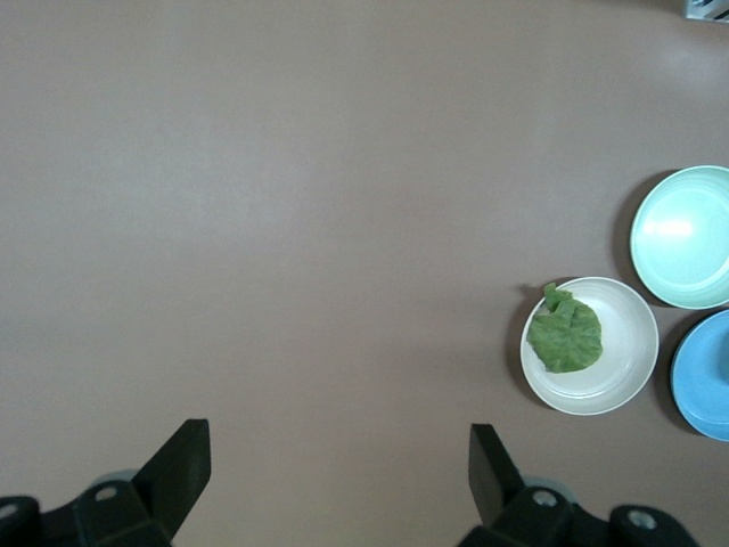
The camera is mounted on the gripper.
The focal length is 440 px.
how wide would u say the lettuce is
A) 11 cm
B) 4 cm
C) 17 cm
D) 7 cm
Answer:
A
